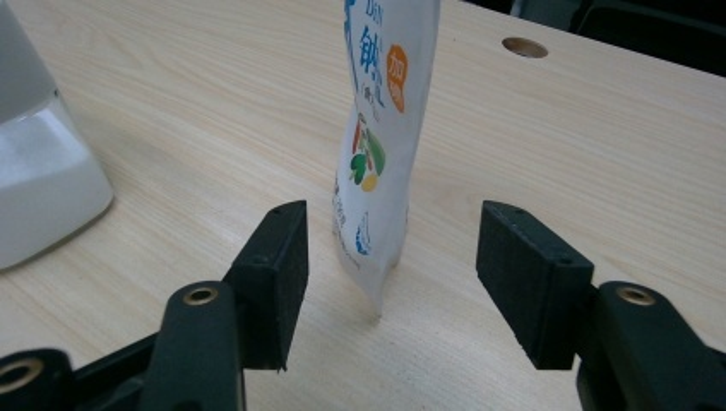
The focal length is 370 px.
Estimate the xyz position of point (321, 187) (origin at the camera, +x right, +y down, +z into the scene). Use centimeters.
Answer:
(-2.5, -1.1, 22.7)

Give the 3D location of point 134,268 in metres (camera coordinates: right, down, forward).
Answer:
(-0.110, 0.030, 0.178)

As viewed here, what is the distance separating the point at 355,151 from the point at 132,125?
0.176m

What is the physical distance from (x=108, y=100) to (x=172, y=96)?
4.3 centimetres

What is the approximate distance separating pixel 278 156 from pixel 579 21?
43.47 inches

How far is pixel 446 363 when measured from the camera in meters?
0.162

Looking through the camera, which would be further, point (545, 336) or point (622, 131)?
point (622, 131)

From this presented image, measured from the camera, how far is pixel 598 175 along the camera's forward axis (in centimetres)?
26.2

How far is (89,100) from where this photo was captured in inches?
10.42

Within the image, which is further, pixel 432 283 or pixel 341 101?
pixel 341 101

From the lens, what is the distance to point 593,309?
0.070m

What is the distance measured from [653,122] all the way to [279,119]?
1.036 feet

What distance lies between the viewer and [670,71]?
1.290ft

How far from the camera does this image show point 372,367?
0.518 ft

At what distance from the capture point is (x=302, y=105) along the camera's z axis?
0.933ft

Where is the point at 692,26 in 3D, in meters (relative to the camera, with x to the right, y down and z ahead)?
(0.919, -0.498, 1.033)

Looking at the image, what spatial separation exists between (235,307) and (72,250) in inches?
6.34

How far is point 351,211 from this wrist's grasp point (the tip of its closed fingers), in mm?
52

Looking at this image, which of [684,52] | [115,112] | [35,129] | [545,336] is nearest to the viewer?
[545,336]

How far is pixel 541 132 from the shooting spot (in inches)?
11.45

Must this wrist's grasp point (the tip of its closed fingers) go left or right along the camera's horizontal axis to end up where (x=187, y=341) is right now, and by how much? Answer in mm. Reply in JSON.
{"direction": "left", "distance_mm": 36}

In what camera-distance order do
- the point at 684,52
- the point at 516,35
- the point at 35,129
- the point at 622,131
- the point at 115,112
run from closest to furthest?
the point at 35,129
the point at 115,112
the point at 622,131
the point at 516,35
the point at 684,52

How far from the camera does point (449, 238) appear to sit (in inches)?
8.25

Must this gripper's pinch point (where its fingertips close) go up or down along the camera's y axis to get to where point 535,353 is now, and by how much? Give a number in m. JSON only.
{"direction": "down", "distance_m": 0.024}

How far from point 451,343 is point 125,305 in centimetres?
14.7

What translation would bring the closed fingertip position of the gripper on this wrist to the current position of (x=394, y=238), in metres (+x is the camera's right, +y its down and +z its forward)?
(0.002, 0.005, 0.014)

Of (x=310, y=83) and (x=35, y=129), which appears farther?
(x=310, y=83)
